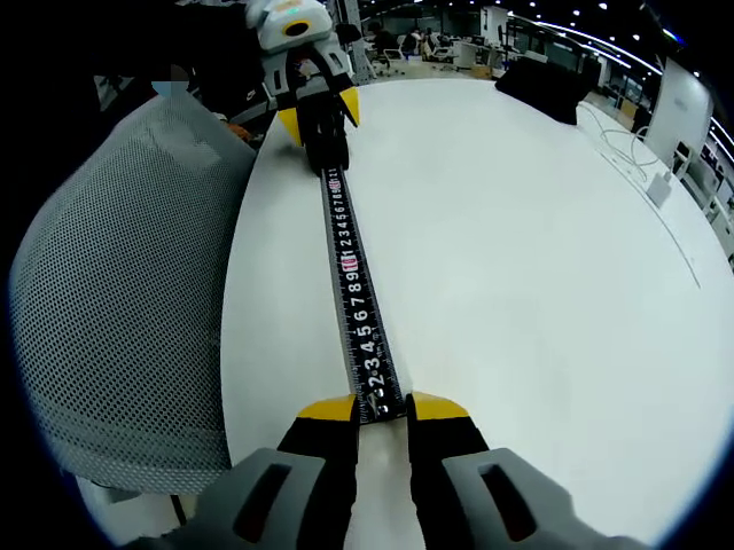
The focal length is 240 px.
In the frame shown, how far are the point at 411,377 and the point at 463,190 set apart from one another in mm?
175

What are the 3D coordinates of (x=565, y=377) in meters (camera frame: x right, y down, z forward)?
(0.127, 0.064, 0.117)

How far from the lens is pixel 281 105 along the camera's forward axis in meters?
0.200

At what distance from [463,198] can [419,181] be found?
0.157 ft

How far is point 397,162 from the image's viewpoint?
24.7 centimetres

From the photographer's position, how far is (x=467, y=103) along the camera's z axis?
350mm

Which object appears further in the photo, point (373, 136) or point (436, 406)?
point (373, 136)

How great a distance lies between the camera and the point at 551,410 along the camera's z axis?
4.29 inches

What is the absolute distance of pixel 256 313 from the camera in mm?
168

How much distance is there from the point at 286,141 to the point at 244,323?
0.302m

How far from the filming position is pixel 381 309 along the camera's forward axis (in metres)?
0.159

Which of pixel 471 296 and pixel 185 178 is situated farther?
pixel 185 178

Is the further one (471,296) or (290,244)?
(290,244)

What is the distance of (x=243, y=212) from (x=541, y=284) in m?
0.295

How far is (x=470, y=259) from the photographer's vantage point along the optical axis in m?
0.172

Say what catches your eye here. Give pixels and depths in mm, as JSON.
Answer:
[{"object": "case", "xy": [321, 126], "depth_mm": 204}]

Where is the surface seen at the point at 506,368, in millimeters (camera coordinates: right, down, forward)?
(80, 54, 129)

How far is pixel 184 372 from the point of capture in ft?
0.440
